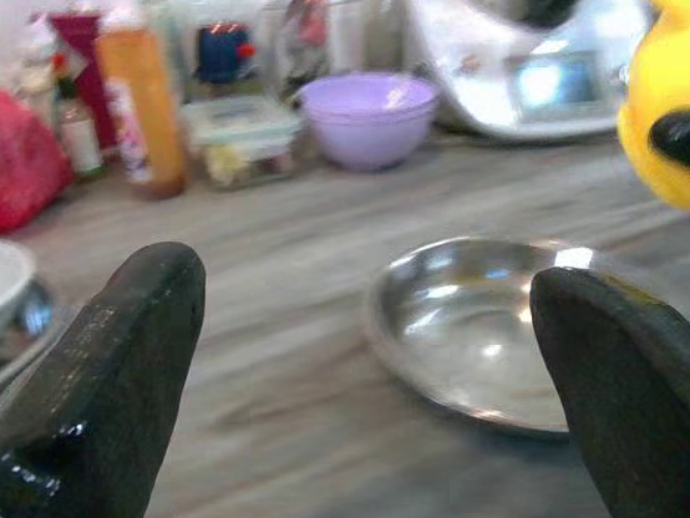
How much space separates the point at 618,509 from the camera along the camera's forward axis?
0.077m

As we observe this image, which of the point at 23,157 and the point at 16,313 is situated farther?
the point at 23,157

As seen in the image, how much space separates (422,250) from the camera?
30.7 centimetres

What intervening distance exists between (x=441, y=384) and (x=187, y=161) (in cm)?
36.0

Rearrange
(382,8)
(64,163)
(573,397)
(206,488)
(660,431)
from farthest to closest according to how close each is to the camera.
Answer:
(382,8) > (64,163) > (206,488) > (573,397) > (660,431)

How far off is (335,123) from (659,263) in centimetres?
29.7

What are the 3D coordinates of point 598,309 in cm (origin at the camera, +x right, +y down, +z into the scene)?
(4.0, 0.8, 8.0)

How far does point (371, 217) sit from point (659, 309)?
14.34 inches

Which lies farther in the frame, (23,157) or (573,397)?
(23,157)

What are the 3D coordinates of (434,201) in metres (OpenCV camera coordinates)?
(0.081, -0.053, 0.461)

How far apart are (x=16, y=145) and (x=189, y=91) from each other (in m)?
0.296

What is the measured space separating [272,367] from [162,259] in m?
0.196

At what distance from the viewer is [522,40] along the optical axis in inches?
22.96

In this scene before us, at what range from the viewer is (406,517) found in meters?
0.198

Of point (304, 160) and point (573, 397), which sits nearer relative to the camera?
point (573, 397)

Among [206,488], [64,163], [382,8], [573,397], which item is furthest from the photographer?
[382,8]

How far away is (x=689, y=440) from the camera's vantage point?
0.062 meters

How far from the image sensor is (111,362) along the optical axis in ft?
0.205

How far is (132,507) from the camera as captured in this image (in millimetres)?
71

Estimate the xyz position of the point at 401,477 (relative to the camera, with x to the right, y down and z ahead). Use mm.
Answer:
(24, 91, 213)

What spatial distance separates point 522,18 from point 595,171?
0.697 ft

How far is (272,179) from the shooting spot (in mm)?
513

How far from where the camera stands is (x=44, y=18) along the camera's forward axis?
1.775ft
